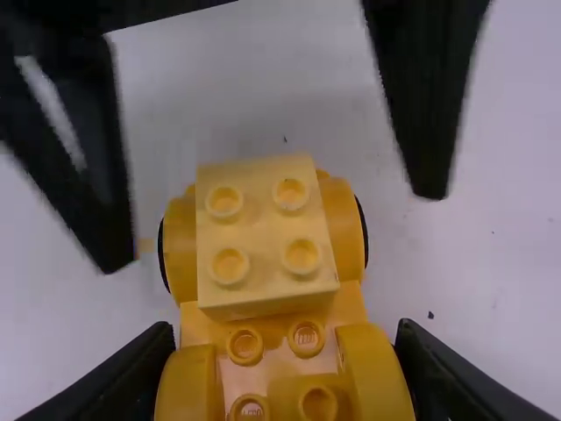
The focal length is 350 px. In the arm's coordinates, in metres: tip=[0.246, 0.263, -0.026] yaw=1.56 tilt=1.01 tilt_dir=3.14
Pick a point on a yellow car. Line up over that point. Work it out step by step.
Yellow car: at (265, 264)
Going straight down, the gripper lands at: (284, 340)
Gap right in the picture ≈ -0.003 m
Gap up in the picture ≈ 0.011 m
Picture right, in the arm's axes = (cos(yaw), sin(yaw)) = (cos(1.56), sin(1.56)) = (0.011, 1.000)
Picture up, in the arm's axes = (-sin(yaw), cos(yaw)) = (-1.000, 0.011)
Move = gap right × picture right + gap up × picture up = -0.003 × (0.011, 1.000) + 0.011 × (-1.000, 0.011) = (-0.011, -0.003) m
Target = tip + move = (0.246, 0.263) + (-0.011, -0.003) = (0.235, 0.260) m
Length of the move = √((-0.011)² + (-0.003)²) = 0.011 m
Lined up before the move (within 0.02 m)? 0.011 < 0.02, so yes
